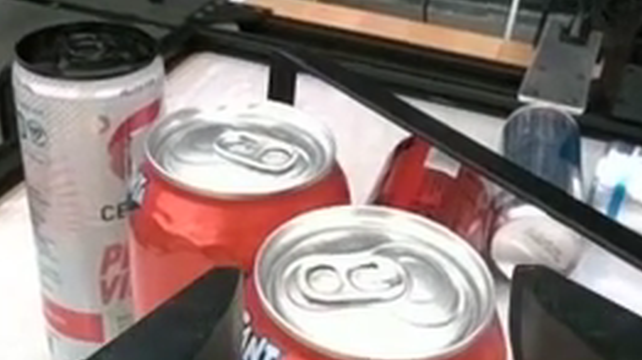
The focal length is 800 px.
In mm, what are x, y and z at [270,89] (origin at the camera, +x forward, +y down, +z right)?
(615, -71, -40)

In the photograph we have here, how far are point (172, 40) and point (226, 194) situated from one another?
0.487m

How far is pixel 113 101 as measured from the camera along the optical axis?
0.284 metres

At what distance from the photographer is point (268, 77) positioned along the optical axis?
631 millimetres

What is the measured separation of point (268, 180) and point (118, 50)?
0.117 m

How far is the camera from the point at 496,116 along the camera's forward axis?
2.018 ft

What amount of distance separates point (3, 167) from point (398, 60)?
33.5 cm

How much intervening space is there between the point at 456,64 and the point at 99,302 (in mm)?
430

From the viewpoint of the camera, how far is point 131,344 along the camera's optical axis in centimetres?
7.9

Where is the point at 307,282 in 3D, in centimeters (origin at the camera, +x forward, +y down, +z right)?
(17.4, 2.2, -0.3)

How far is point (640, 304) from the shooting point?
17.32 inches

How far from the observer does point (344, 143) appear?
0.563 metres

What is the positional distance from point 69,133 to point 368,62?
41.3 cm

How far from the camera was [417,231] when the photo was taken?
0.189m

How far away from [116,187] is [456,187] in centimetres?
18.6

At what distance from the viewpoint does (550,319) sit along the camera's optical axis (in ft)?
0.300

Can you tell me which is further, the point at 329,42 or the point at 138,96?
the point at 329,42

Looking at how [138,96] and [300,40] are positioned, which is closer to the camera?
[138,96]

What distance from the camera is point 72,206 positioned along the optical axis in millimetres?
302

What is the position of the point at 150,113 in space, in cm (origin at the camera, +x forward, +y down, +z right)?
(29.5, -2.5, -6.4)
